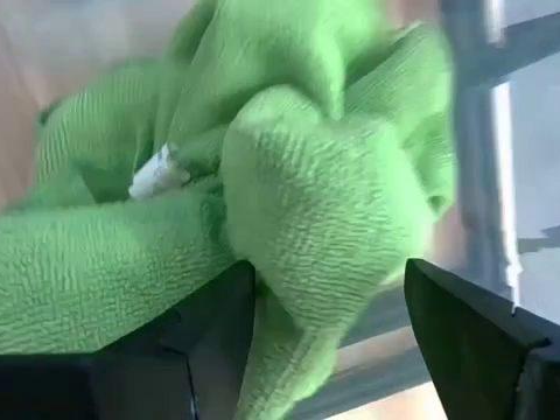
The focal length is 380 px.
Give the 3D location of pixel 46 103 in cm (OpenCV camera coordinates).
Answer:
(-12.5, -5.7, 20.7)

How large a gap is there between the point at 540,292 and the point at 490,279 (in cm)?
7.4

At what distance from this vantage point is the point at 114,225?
0.109 metres

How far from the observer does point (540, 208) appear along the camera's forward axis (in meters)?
0.273

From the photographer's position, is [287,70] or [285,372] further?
[287,70]

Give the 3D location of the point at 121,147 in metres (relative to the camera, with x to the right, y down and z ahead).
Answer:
(-0.071, -0.028, 0.175)

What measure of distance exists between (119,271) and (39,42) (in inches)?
6.33

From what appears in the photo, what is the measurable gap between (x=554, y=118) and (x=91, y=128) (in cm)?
28.9

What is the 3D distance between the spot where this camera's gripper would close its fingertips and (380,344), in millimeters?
193

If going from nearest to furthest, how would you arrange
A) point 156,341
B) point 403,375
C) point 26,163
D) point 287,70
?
point 156,341, point 287,70, point 26,163, point 403,375

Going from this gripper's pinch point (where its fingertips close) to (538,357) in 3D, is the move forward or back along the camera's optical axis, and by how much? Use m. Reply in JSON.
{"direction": "back", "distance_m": 0.054}

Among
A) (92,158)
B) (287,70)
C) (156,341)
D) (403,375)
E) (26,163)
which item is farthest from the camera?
(403,375)

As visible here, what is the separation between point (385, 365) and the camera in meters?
0.275

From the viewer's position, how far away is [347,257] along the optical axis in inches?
3.88

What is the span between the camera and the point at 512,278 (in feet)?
0.874

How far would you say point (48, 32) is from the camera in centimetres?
19.9

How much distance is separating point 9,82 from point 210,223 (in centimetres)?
16.4

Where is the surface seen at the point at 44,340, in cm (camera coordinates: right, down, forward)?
(-6.1, 3.4, 10.1)

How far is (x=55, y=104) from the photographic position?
0.682 ft

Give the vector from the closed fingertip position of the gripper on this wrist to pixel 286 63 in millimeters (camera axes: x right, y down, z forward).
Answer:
(-14, -68, 19)

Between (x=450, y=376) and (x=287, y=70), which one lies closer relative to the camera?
(x=450, y=376)

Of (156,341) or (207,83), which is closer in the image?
(156,341)

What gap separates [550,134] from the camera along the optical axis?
0.256 metres

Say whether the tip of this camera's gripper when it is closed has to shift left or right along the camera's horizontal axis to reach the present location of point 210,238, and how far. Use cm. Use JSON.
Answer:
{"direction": "left", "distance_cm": 3.7}

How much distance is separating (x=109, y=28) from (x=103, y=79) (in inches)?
1.68

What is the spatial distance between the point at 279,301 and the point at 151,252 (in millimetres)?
39

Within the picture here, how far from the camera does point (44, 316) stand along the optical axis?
0.330 ft
